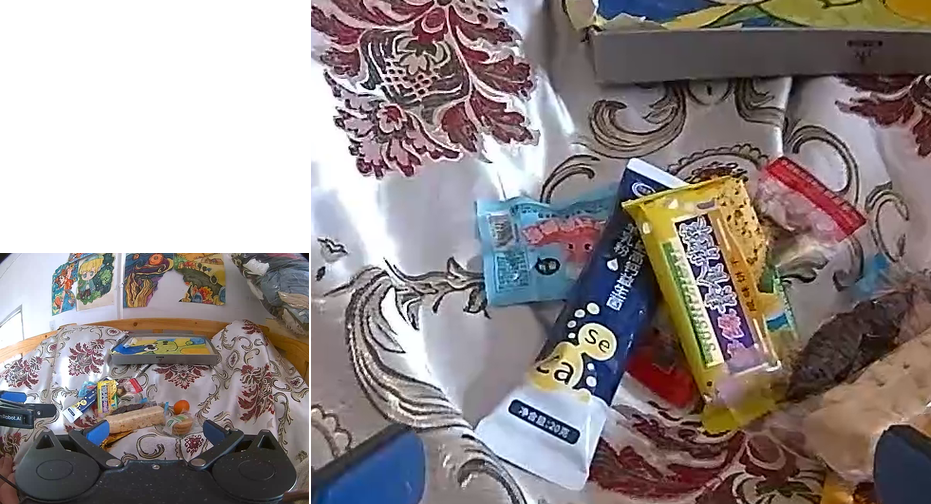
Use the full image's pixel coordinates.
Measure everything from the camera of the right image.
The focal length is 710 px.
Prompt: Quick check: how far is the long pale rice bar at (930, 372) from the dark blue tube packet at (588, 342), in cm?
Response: 13.7cm

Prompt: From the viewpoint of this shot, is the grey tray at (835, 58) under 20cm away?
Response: no

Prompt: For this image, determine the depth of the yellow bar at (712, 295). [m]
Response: 0.301m

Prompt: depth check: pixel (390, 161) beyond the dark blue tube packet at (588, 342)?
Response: yes

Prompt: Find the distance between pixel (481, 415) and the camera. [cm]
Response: 26.7cm

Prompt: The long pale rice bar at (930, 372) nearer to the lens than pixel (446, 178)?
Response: yes

